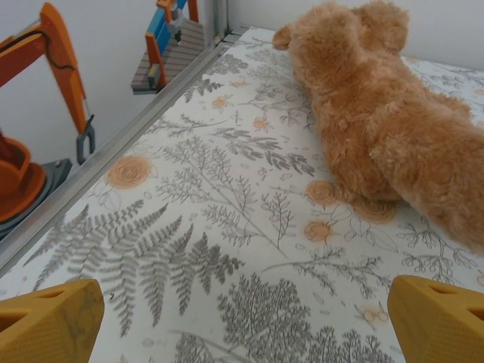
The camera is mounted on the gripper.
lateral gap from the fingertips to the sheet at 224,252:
1.4cm to the left
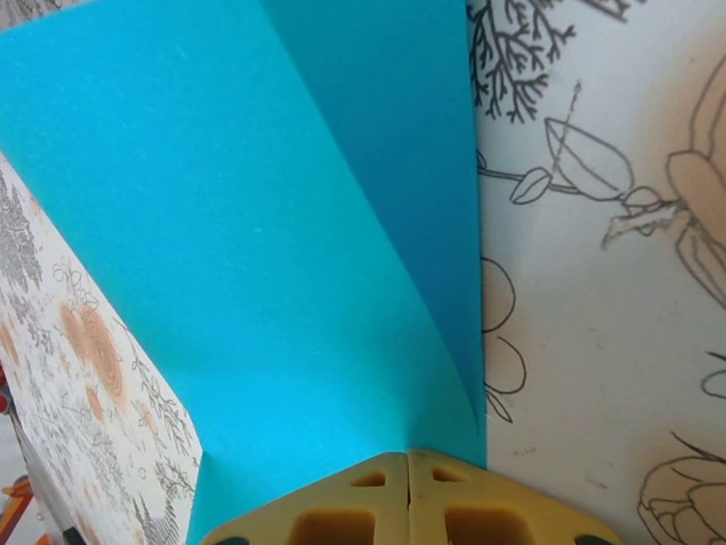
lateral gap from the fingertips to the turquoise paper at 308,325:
1.9cm to the left
